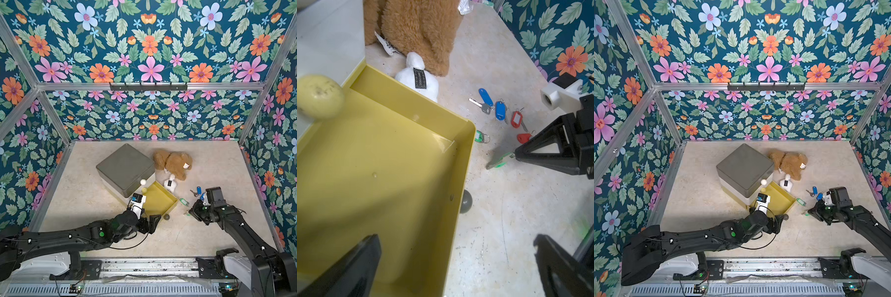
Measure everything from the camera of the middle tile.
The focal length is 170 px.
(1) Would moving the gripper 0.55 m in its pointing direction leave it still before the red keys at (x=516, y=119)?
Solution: No.
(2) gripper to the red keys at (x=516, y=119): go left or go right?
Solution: Right.
